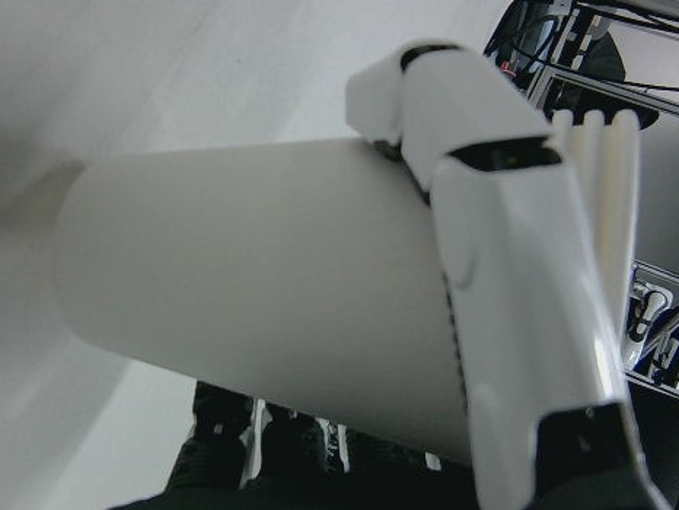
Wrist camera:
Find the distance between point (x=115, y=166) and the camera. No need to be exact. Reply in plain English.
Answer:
Roughly 17 centimeters from the viewpoint.
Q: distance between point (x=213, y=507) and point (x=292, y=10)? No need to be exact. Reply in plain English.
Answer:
roughly 26 centimeters
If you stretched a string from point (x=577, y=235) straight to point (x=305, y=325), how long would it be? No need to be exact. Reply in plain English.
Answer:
Close to 6 centimeters.
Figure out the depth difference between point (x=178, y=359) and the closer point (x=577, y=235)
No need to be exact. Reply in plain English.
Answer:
Point (x=178, y=359) is farther by 7 centimeters.
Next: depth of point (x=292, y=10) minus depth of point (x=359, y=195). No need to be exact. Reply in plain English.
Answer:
My estimate is 19 centimeters.
